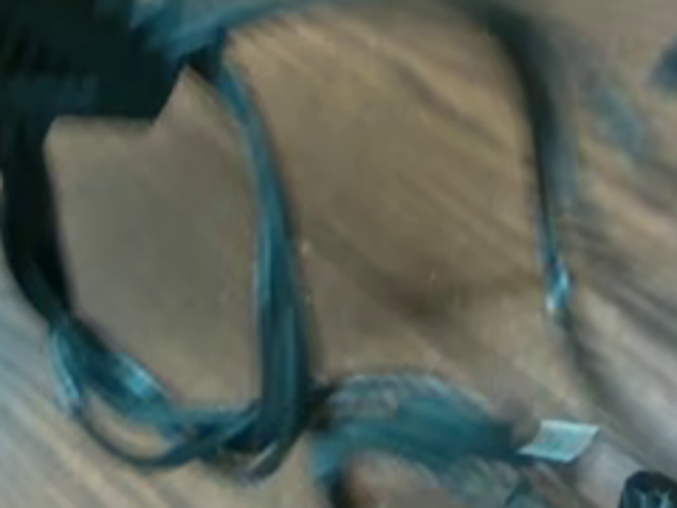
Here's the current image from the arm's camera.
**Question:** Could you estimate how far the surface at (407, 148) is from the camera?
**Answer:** 34.0 centimetres

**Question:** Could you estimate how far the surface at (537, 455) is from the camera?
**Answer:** 27.6 centimetres

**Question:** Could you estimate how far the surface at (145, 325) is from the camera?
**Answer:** 37.0 centimetres

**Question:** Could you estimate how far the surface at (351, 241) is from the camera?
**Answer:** 33.7 centimetres

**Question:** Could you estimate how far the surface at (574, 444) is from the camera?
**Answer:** 27.5 centimetres

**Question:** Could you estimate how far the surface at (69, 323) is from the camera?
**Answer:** 23.5 centimetres

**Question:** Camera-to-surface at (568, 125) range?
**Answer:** 31.3 centimetres

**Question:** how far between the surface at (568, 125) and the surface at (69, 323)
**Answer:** 17.6 centimetres

